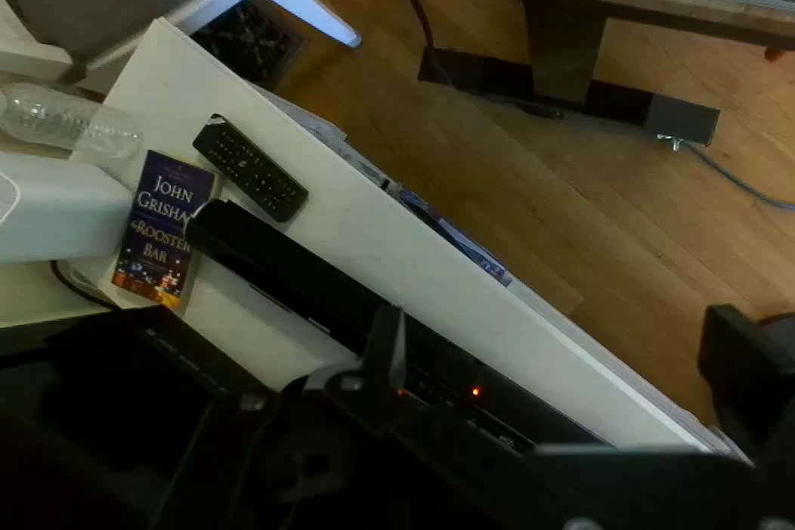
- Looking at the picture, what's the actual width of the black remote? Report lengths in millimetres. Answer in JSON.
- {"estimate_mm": 56}
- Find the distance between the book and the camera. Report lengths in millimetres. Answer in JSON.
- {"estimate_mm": 755}
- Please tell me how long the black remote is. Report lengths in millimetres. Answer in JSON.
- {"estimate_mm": 167}
